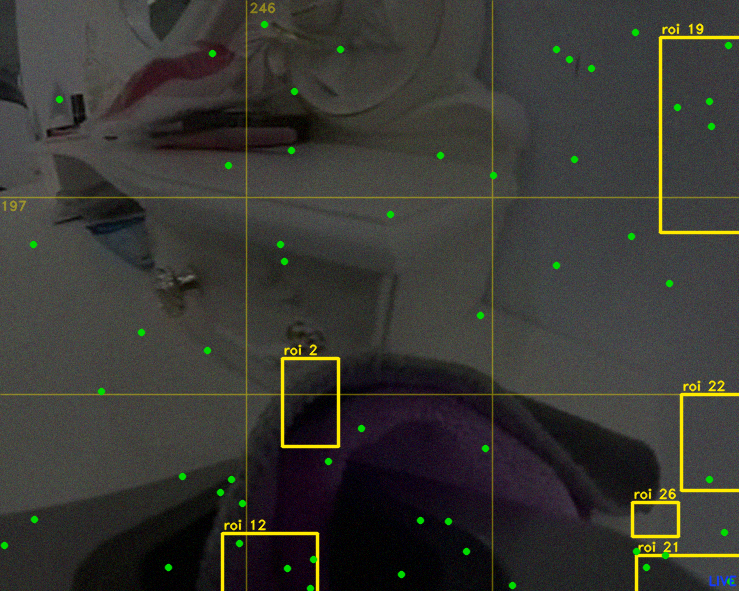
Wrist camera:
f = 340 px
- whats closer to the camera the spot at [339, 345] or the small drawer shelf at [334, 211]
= small drawer shelf at [334, 211]
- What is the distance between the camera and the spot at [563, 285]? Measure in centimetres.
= 20.3
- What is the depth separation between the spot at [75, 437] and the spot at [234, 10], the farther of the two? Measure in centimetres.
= 10.4
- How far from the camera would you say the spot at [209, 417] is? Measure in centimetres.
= 12.6
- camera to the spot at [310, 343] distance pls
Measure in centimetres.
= 11.6
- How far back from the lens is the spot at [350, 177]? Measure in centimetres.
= 12.6
